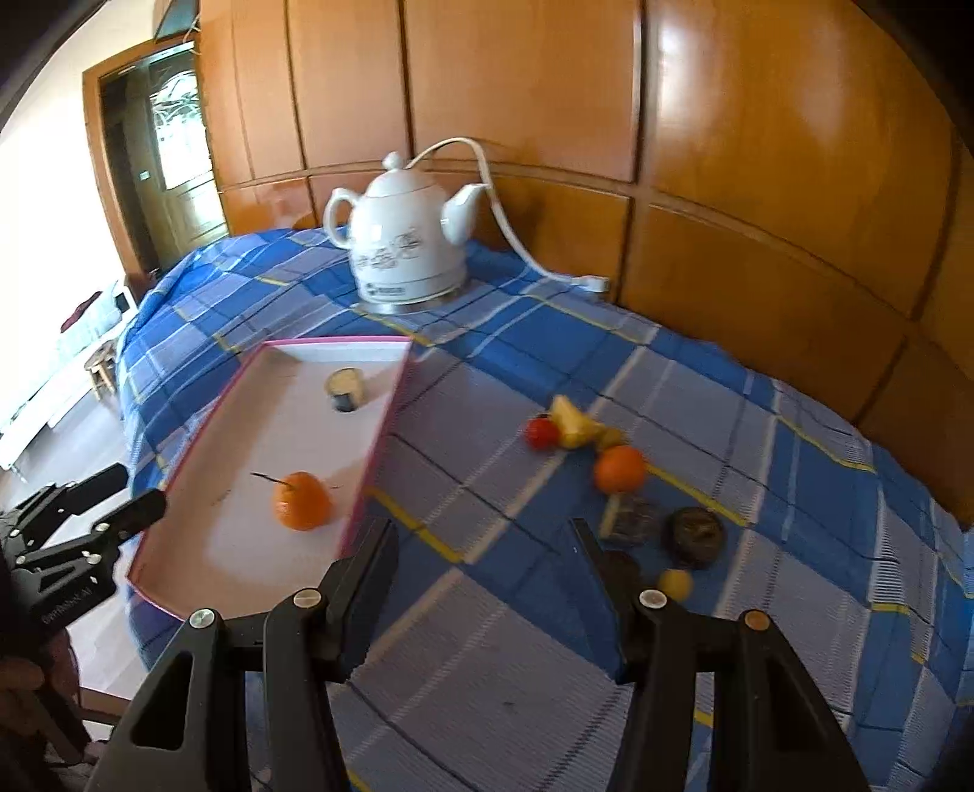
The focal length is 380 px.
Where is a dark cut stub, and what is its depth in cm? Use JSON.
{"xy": [344, 390], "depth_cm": 31.4}
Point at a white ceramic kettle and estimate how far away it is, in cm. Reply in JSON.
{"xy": [405, 244], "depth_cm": 38.2}
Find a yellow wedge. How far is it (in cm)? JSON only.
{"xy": [573, 421], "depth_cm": 28.4}
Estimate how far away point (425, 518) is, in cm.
25.7
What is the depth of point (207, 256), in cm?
69.7
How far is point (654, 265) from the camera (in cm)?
40.4
